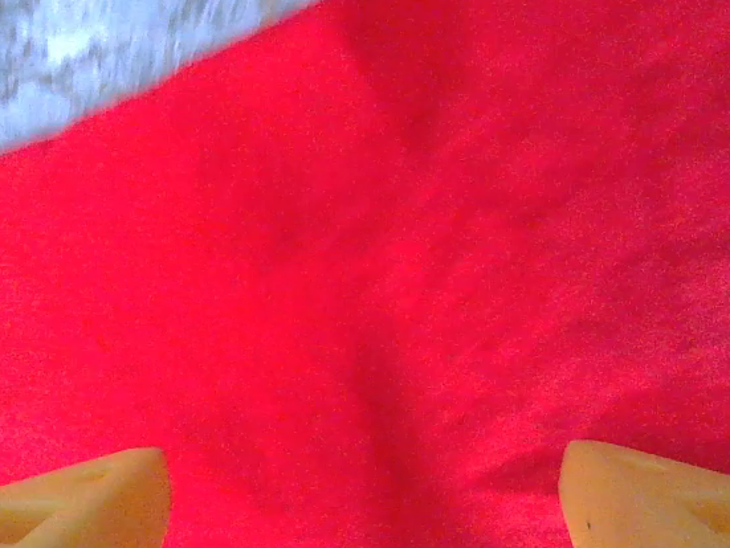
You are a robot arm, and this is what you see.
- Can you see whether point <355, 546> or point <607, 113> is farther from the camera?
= point <355, 546>
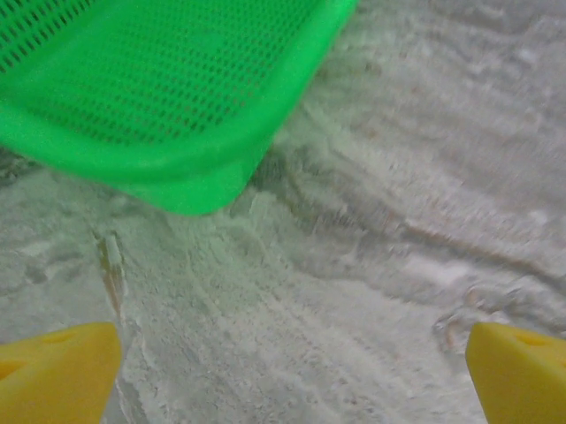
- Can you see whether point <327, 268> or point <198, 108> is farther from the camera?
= point <198, 108>
